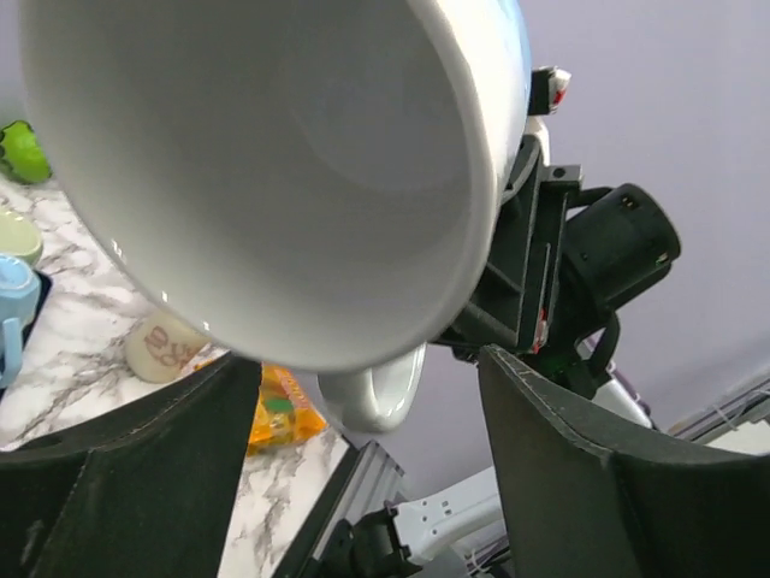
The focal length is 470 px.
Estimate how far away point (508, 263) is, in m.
0.208
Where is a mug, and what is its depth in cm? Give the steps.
Position in the image: (19, 283)
Edges: (20, 260), (20, 371)
Size in pixels = 371 - 260 = 111 px
Physical size: about 11.1 cm
Depth = focal length * physical size / size in pixels = 470 * 11.1 / 111 = 47.0 cm
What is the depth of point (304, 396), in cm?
75.2
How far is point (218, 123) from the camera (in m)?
0.122
